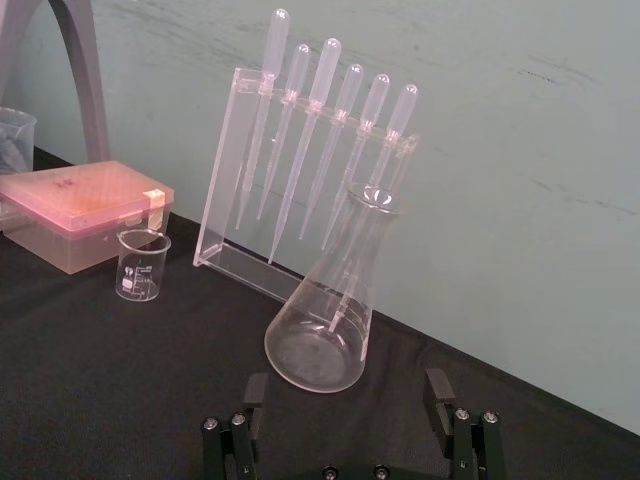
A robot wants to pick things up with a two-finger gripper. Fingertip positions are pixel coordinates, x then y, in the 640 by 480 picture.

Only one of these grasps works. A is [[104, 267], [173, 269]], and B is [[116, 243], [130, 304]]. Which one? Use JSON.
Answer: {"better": "A", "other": "blocked"}

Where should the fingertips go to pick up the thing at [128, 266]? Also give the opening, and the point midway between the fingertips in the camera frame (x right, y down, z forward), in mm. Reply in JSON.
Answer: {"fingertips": [[99, 266], [178, 273]], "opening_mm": 61, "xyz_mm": [-154, 20, 330]}

